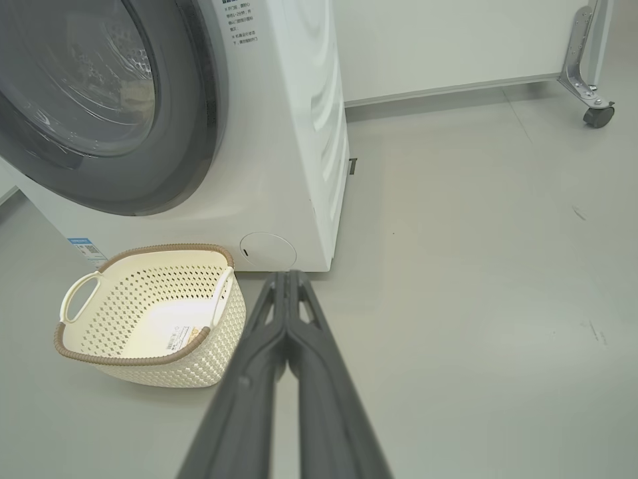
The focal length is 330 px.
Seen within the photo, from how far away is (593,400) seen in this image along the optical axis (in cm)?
43.9

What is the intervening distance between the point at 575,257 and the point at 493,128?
472 mm

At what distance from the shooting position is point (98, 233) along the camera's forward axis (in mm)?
655

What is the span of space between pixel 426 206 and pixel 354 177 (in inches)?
8.25

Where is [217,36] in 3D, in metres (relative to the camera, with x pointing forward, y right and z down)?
(0.351, -0.111, -0.223)

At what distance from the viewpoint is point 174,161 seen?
1.441 ft

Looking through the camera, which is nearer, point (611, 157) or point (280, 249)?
point (280, 249)

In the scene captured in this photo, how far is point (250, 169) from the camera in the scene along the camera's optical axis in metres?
0.48

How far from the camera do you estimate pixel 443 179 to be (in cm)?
81.1

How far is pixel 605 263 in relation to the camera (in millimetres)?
581

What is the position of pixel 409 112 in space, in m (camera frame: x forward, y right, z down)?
(1.082, 0.286, -0.406)

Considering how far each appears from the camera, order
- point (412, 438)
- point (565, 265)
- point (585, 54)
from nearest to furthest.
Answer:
point (412, 438)
point (565, 265)
point (585, 54)

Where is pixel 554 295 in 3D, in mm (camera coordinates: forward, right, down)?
(554, 371, 88)

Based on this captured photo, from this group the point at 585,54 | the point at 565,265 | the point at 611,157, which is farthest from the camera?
the point at 585,54

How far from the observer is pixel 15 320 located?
0.75 meters

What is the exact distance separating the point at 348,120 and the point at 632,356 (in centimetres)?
91.2

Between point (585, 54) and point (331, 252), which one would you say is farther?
point (585, 54)

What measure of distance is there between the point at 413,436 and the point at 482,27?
3.147ft

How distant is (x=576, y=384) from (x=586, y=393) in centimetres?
1.4

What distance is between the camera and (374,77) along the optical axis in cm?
97.6

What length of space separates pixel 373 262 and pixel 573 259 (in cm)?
33.3

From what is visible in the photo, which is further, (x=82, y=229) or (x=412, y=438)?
(x=82, y=229)

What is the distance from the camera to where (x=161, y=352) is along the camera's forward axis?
1.913 ft
